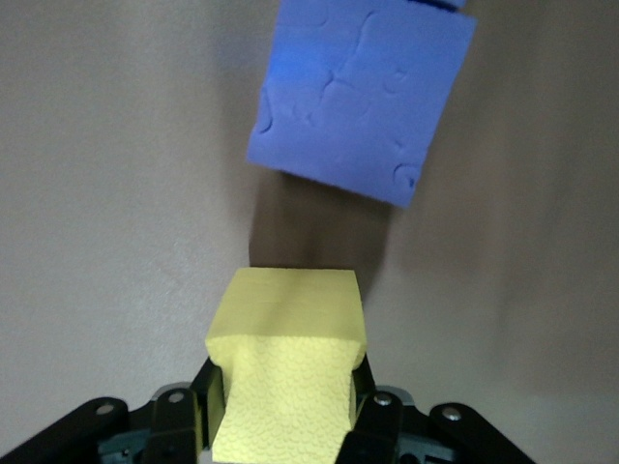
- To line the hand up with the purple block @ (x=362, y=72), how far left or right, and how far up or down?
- That's 0.026 metres right and 0.118 metres up.
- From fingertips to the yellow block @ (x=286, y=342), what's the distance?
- 0.039 metres.
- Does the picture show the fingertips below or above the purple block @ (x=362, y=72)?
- In the picture, the fingertips are below the purple block @ (x=362, y=72).
